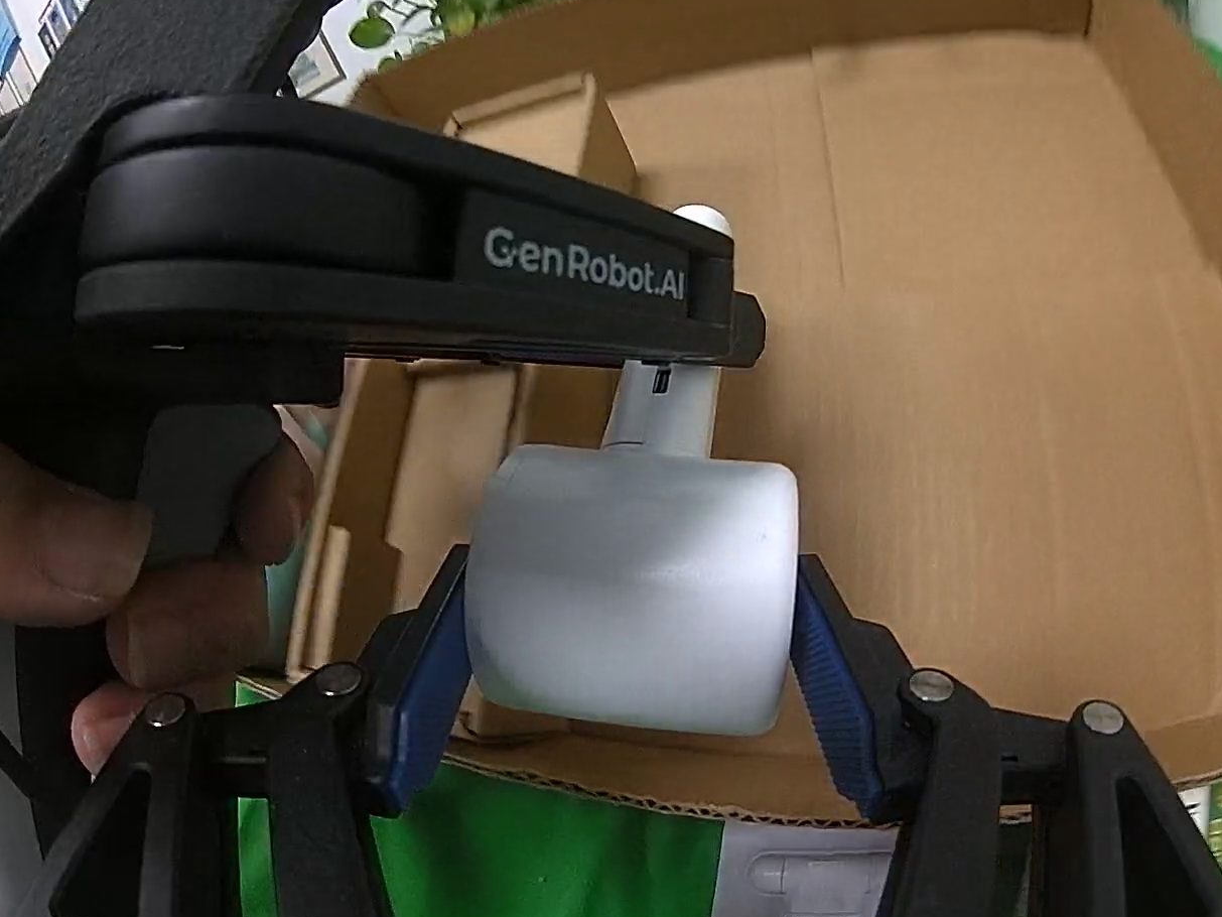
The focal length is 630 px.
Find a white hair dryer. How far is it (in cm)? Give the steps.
Position in the image: (631, 572)
Opposite edges: (472, 529), (796, 557)
Size in the image = √((796 − 472)² + (557 − 529)²) = 325 px
Real size ≈ 5.6 cm
Depth = focal length × real size ÷ size in the image = 630 × 5.6 ÷ 325 = 10.9 cm
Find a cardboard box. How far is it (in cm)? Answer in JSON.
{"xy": [1062, 391], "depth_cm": 16.2}
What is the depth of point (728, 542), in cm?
10.0
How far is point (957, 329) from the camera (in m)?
0.186
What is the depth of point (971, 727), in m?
0.062
